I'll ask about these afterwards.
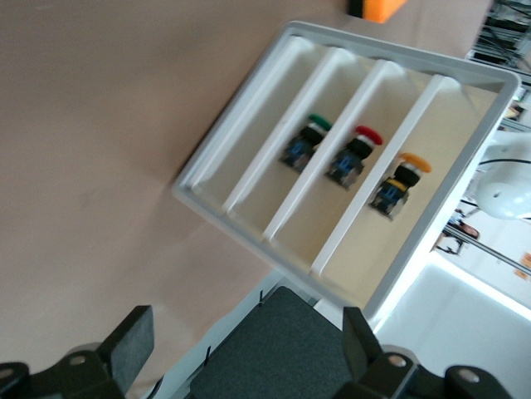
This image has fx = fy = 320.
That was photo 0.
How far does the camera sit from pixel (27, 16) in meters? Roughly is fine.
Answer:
0.24
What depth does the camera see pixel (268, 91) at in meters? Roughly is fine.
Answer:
0.44
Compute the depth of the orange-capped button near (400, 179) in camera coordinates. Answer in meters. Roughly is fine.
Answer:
0.38
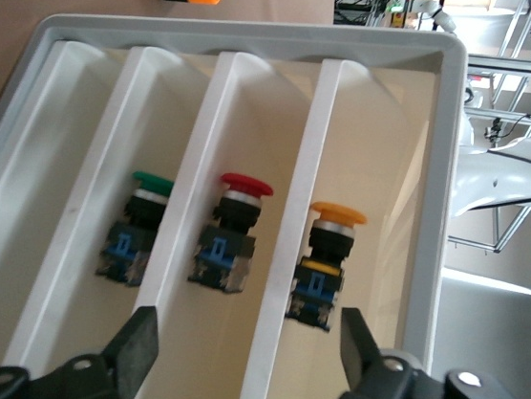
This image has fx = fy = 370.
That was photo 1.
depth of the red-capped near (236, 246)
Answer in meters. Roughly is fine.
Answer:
0.24
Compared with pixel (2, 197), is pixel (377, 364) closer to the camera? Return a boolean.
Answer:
True
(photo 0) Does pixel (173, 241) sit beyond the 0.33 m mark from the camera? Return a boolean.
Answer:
True
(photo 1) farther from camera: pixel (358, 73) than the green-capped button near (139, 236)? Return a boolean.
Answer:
False
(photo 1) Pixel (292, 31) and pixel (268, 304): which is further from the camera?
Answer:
pixel (292, 31)
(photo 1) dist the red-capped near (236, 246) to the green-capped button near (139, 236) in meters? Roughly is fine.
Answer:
0.07
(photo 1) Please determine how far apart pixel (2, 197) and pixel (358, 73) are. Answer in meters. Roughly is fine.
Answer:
0.24
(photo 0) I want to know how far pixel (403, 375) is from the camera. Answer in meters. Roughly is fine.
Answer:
0.10
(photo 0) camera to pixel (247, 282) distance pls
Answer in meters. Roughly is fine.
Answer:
0.77
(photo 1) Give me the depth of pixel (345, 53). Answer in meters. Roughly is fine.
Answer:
0.22
